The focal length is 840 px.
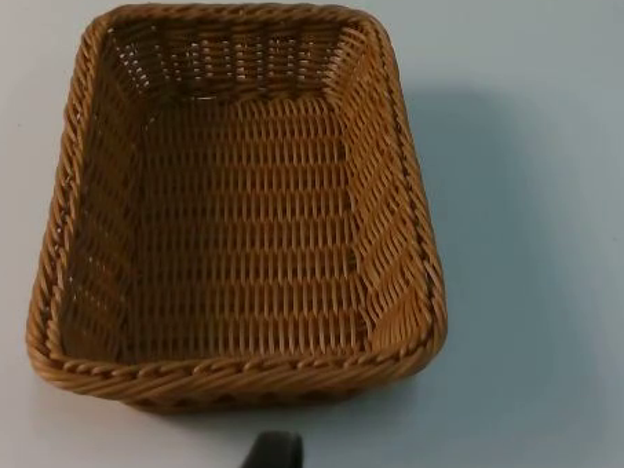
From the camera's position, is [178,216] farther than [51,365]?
Yes

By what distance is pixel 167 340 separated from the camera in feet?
1.496

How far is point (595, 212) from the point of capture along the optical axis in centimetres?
53.1

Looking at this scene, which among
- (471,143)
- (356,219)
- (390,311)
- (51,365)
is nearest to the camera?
(51,365)

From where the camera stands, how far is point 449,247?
510 mm

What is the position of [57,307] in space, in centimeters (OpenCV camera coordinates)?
(-11.8, 3.4, 39.3)

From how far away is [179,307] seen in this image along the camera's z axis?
0.471 metres

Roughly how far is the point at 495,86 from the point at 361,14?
0.422ft

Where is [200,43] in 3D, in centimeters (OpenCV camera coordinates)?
(-7.2, -12.4, 55.5)

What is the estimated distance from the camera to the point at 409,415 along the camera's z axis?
1.415ft

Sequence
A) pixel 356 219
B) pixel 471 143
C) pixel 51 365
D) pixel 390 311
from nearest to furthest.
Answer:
pixel 51 365
pixel 390 311
pixel 356 219
pixel 471 143

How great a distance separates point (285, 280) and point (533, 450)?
166 mm

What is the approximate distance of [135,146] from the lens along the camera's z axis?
0.550 metres

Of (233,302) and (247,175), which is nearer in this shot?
(233,302)

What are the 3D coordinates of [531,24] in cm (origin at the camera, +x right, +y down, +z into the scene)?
(17.3, -16.6, 67.0)

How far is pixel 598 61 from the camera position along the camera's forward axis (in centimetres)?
63.8

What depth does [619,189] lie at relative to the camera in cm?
54.6

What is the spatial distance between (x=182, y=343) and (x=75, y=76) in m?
0.173

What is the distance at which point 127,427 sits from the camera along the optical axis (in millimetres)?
426

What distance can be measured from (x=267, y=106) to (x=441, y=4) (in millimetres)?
193

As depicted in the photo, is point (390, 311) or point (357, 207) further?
point (357, 207)

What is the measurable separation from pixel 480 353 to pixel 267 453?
36.7 centimetres

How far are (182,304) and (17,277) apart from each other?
0.100 m
